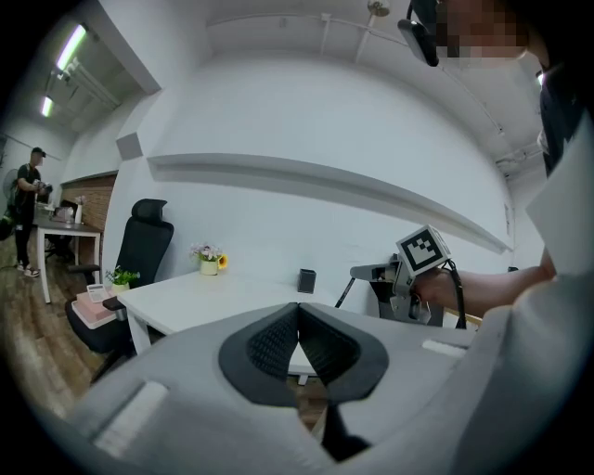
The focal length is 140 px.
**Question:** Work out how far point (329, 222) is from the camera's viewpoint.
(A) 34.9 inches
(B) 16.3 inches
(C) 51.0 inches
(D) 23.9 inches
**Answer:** (A) 34.9 inches

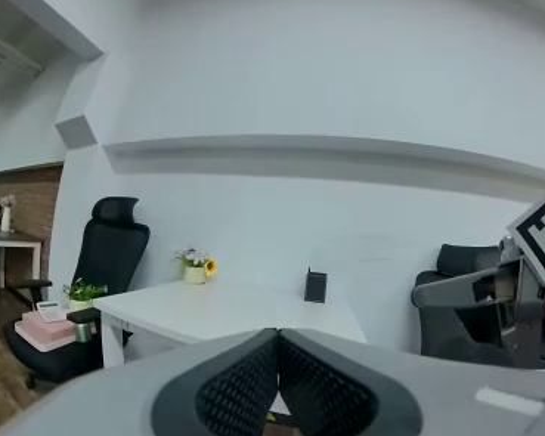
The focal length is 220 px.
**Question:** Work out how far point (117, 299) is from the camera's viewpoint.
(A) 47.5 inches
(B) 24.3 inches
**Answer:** (B) 24.3 inches

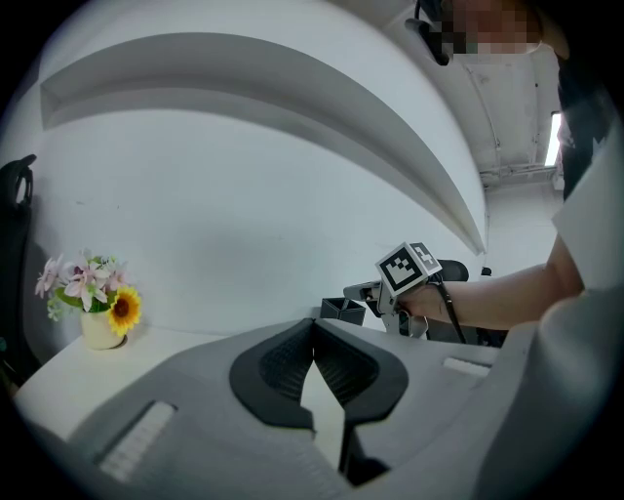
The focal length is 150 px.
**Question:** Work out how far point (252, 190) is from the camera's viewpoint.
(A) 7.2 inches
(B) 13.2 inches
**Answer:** (B) 13.2 inches

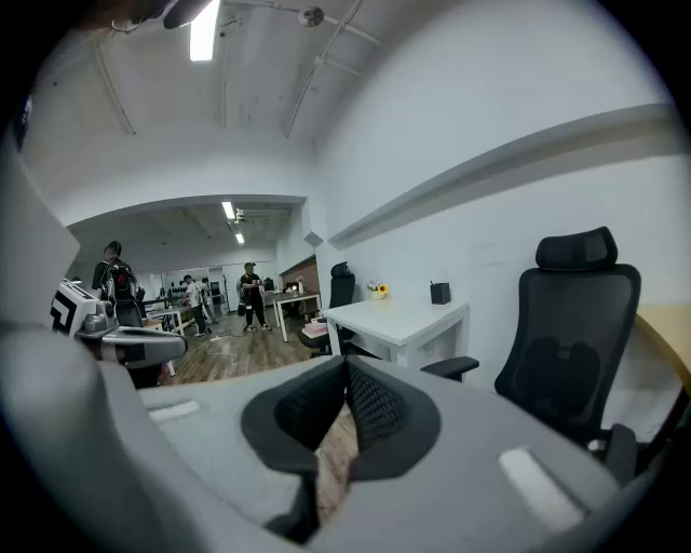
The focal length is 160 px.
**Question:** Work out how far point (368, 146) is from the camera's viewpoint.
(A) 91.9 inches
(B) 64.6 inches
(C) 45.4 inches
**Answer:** (C) 45.4 inches

